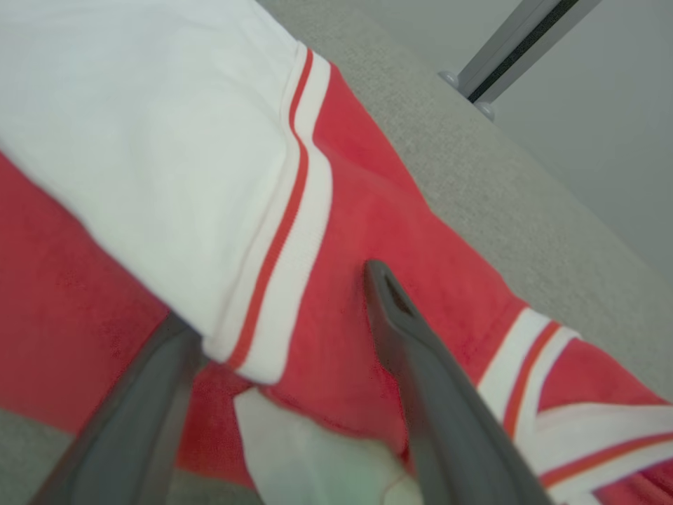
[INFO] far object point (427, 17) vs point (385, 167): point (427, 17)
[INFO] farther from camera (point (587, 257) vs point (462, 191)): point (587, 257)
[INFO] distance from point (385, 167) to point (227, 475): 12.3 cm
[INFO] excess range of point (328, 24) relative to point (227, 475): 13.0 cm
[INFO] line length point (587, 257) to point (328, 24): 22.7 cm
